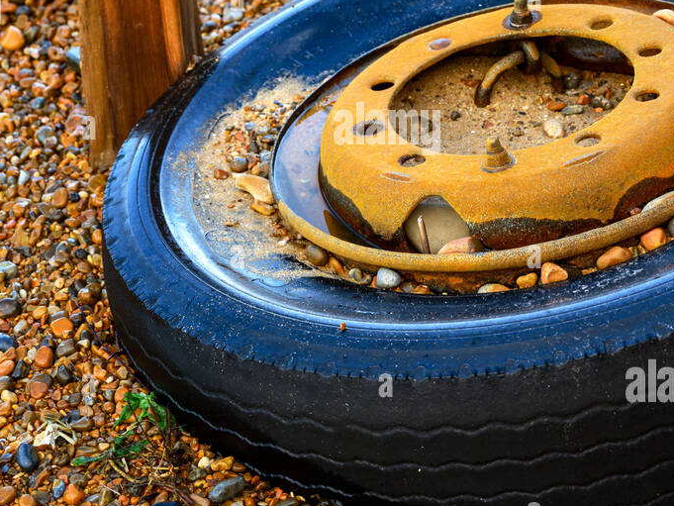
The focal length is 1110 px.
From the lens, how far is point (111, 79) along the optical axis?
3717 millimetres

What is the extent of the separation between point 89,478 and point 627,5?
211 centimetres

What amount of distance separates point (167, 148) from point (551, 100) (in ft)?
3.75

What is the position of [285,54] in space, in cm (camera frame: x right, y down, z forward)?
(-17, -64, 358)

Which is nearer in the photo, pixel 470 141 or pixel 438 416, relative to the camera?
pixel 438 416

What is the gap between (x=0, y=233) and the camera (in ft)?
12.5

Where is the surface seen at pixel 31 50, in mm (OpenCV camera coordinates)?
(-1272, -842, 4643)

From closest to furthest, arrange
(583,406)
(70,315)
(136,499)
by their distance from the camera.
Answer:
(583,406) → (136,499) → (70,315)

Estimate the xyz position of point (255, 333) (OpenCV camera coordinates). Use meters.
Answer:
(-0.18, 0.18, 2.56)

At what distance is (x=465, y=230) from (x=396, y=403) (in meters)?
0.57

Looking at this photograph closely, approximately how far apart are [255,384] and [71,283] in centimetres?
122

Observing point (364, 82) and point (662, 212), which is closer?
point (662, 212)

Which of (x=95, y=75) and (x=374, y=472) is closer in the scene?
(x=374, y=472)

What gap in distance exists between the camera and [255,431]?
8.49 ft

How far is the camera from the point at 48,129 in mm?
4238

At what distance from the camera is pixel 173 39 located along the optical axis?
12.3 ft

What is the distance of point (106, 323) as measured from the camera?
3.38 meters

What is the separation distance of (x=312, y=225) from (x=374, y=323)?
21.2 inches

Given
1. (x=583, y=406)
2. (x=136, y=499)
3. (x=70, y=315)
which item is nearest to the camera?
(x=583, y=406)

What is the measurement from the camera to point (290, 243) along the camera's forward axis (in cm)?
299

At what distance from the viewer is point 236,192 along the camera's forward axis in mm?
3172

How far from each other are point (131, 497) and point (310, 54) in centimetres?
153

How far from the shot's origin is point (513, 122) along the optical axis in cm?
322
